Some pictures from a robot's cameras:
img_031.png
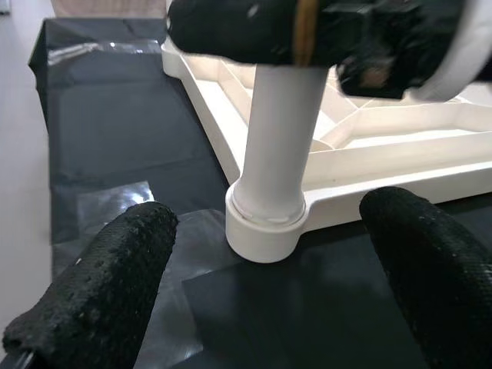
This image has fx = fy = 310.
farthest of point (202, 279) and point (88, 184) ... Point (88, 184).
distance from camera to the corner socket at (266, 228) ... 19 centimetres.
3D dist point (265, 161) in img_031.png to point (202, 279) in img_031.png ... 9 centimetres.
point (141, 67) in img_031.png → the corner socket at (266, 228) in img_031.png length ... 39 centimetres.
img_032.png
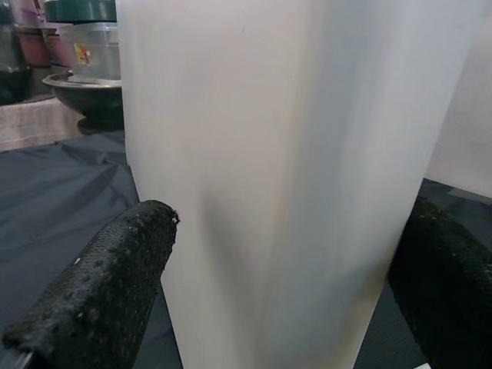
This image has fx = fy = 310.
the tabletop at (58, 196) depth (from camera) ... 45 centimetres.
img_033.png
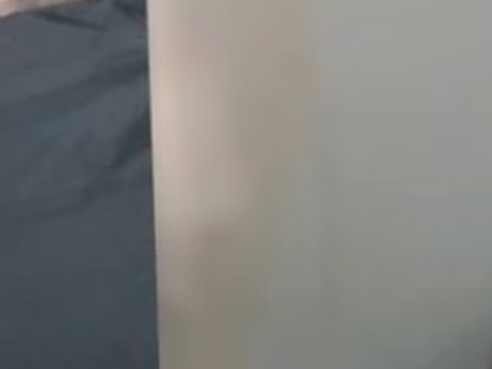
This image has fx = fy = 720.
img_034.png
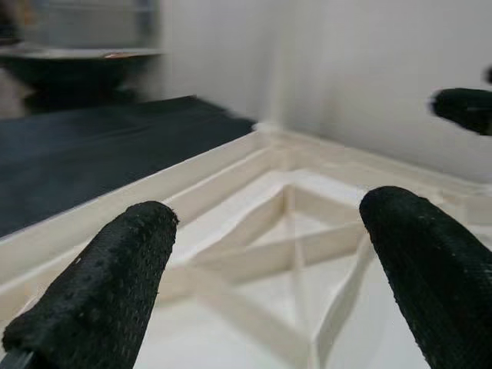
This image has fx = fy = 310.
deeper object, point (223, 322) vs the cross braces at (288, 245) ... The cross braces at (288, 245).
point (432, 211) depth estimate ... 8 centimetres.
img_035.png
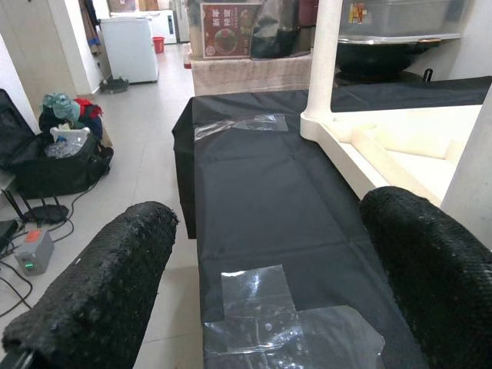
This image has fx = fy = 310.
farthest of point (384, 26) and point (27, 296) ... Point (27, 296).
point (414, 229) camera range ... 8 centimetres.
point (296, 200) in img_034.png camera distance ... 36 centimetres.
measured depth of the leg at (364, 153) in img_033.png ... 7 centimetres.
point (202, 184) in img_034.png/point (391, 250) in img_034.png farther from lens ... Point (202, 184) in img_034.png.
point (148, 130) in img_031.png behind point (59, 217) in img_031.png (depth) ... 10 centimetres.
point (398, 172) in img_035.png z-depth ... 35 centimetres.
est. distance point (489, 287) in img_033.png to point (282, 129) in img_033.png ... 3 centimetres.
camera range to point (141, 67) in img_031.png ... 48 centimetres.
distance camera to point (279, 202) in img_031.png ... 19 centimetres.
